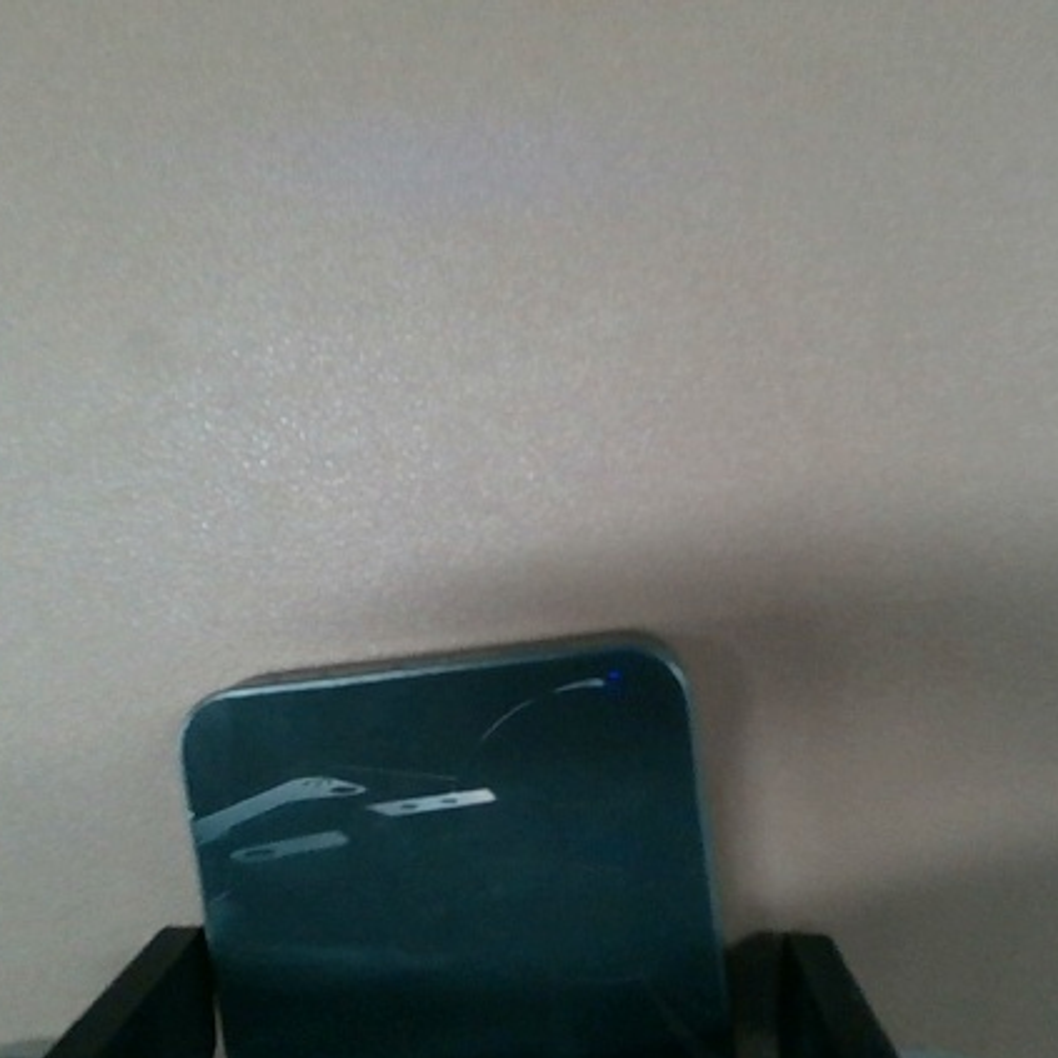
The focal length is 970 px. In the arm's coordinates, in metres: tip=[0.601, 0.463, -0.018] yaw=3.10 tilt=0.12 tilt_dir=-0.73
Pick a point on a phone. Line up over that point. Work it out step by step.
Phone: pixel (466, 944)
Spot straight below the gripper: (505, 956)
Gap right in the image ≈ -0.001 m
Gap up in the image ≈ 0.012 m
Image right, in the arm's axes = (cos(yaw), sin(yaw)) = (cos(3.10), sin(3.10)) = (-0.999, 0.042)
Image up, in the arm's axes = (-sin(yaw), cos(yaw)) = (-0.042, -0.999)
Move = gap right × image right + gap up × image up = -0.001 × (-0.999, 0.042) + 0.012 × (-0.042, -0.999) = (0.000, -0.012) m
Target = tip + move = (0.601, 0.463) + (0.000, -0.012) = (0.601, 0.451) m
Length of the move = √(0.000² + (-0.012)²) = 0.012 m
Lined up to begin with (within 0.02 m)? 0.012 < 0.02, so yes
